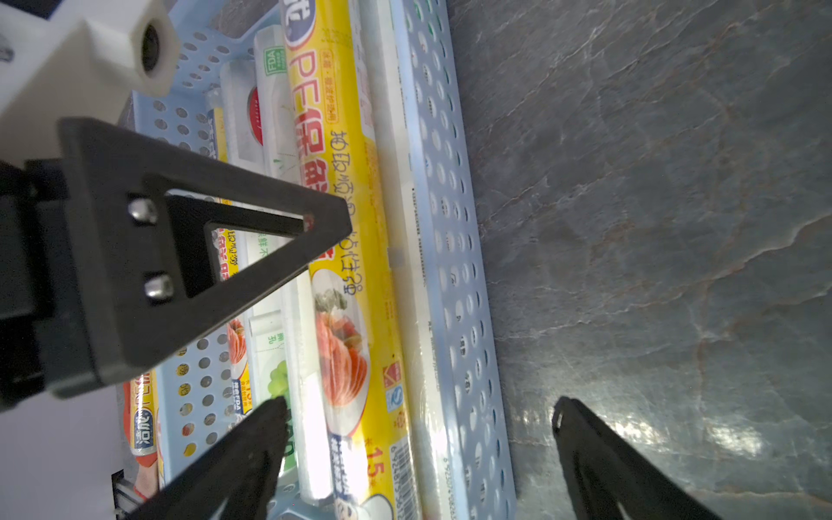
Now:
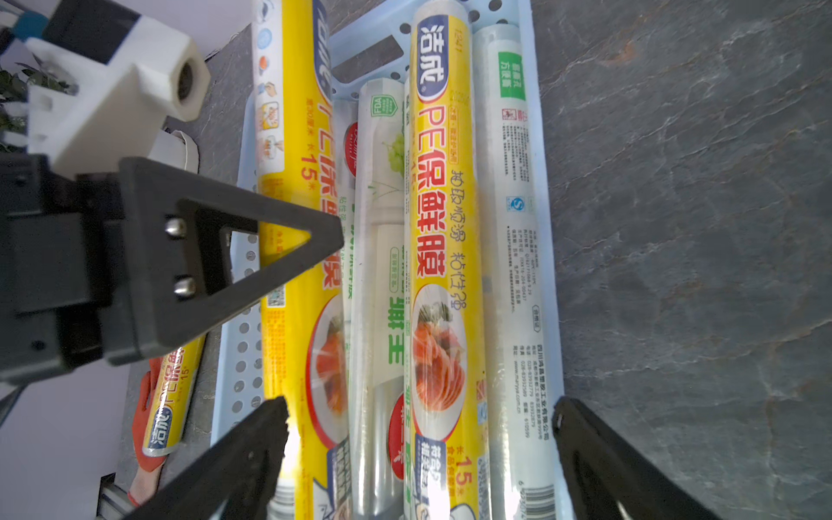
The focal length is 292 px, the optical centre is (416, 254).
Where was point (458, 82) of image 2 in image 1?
[330, 17]
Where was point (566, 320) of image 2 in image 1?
[497, 281]
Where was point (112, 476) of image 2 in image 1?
[121, 472]
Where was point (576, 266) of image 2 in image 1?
[504, 220]
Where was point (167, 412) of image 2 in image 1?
[146, 414]
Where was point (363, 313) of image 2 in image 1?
[289, 301]
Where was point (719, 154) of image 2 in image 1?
[651, 67]
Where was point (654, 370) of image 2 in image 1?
[586, 324]
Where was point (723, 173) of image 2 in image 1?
[655, 90]
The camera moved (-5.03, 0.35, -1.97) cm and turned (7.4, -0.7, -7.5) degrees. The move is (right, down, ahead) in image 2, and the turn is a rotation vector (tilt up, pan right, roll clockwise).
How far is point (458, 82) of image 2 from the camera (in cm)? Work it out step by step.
Same point in image 1: (330, 17)
Lens distortion: small, but non-square pixels can throw off triangulation
Depth by eye ≈ 17.0 cm
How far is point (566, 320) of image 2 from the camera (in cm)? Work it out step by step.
Same point in image 1: (497, 281)
Lens distortion: small
Corrected for the turn = (497, 281) rotated by (-7.4, 0.7, 7.5) degrees = (496, 331)
Disparity in x = 496 − 566 = -70 px
Pixels from centre = 496 − 416 = 80 px
Depth = (focal length × move right − pixels from centre × move ahead) ÷ disparity = (292 × (-5.03) − 80 × (-1.97)) ÷ (-70) = (-1468.76 − (-157.6)) ÷ (-70) = -1311.16 ÷ (-70) = 18.7 cm
